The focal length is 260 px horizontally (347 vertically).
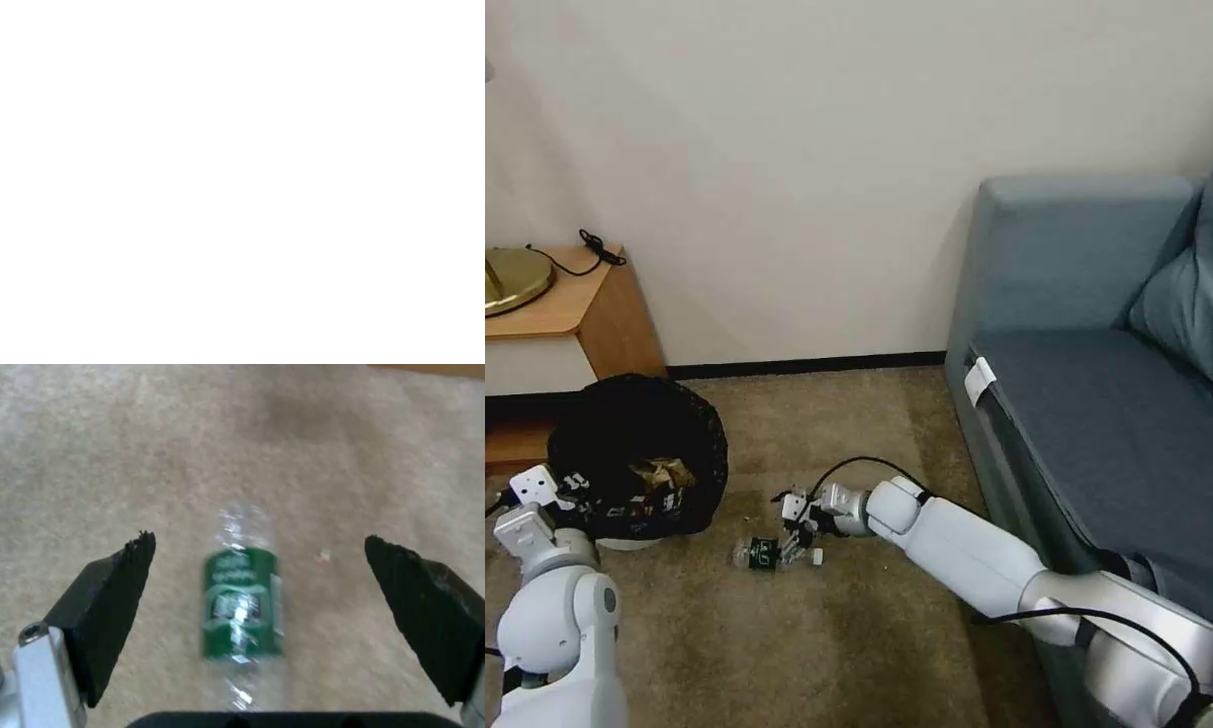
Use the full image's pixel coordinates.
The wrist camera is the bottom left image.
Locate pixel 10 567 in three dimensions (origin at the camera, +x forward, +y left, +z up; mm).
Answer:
(214, 194, -13)

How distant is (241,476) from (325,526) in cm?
10.4

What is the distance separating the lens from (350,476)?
12.83 inches

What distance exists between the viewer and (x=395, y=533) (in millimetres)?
307

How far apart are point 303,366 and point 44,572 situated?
1.251 feet

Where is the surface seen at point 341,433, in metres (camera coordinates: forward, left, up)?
(0.352, -0.135, 0.115)

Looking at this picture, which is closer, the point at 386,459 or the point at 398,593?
the point at 398,593

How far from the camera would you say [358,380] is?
0.403 metres

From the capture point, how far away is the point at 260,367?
36.8cm

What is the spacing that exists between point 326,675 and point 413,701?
0.279 feet

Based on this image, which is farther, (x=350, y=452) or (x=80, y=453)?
(x=350, y=452)

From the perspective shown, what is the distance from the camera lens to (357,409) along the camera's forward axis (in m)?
0.378

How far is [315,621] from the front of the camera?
249 millimetres

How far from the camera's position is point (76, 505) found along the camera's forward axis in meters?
0.244

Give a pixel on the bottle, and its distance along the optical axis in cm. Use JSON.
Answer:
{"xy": [242, 601], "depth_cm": 18.5}

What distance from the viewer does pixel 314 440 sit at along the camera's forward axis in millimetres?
337

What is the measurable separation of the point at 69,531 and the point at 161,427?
130 millimetres

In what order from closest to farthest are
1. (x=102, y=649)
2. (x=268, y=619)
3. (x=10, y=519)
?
1. (x=102, y=649)
2. (x=268, y=619)
3. (x=10, y=519)
